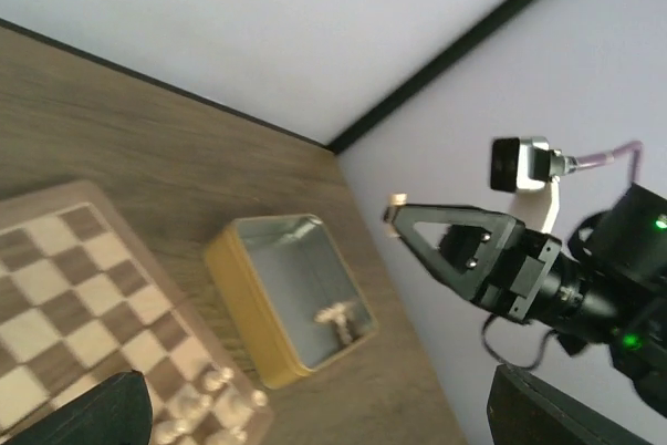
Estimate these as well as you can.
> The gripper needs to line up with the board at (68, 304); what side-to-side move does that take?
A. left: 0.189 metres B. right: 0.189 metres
A.
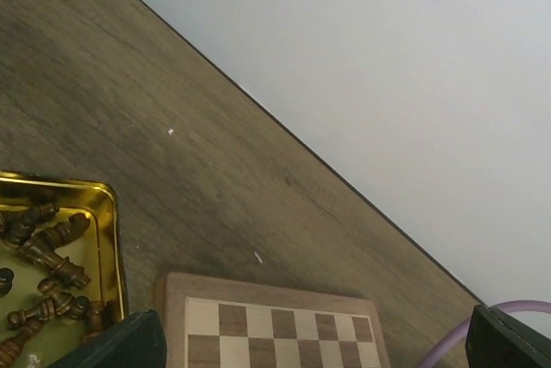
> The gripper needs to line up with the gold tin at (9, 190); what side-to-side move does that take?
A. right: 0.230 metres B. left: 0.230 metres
B.
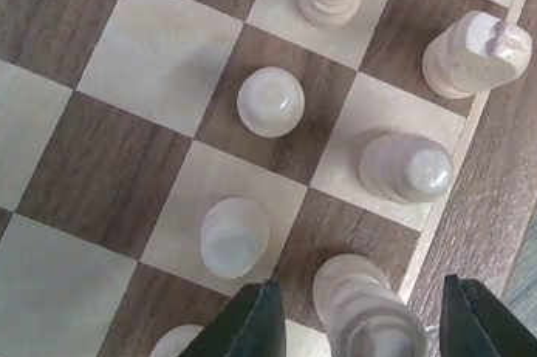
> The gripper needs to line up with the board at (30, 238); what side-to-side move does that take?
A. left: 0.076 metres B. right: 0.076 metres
A.
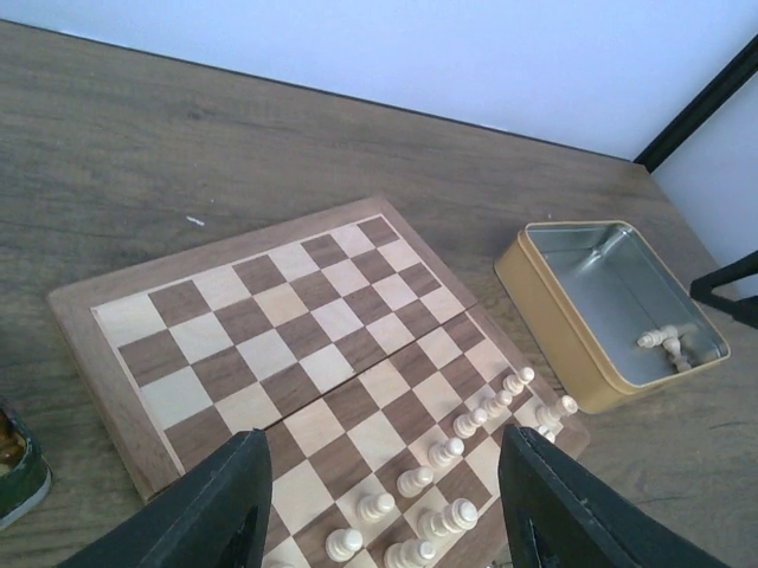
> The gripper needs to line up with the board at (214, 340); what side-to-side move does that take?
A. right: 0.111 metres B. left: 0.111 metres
B.
